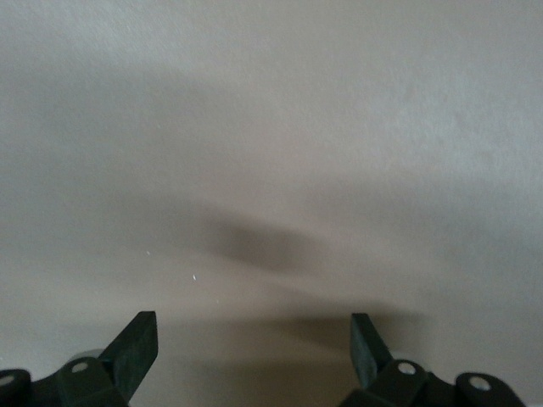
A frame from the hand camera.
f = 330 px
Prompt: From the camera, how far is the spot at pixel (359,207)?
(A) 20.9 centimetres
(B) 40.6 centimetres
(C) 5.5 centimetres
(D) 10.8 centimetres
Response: A

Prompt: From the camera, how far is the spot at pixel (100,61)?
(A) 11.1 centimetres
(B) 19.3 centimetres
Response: B

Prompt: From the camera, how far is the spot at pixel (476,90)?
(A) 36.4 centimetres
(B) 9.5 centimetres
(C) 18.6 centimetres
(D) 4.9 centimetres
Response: C

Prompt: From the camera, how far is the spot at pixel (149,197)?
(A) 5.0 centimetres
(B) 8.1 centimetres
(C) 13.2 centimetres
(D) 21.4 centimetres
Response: D

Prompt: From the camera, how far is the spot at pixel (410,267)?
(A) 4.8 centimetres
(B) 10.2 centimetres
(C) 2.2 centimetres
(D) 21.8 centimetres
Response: D

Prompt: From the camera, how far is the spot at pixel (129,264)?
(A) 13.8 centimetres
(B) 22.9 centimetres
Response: B

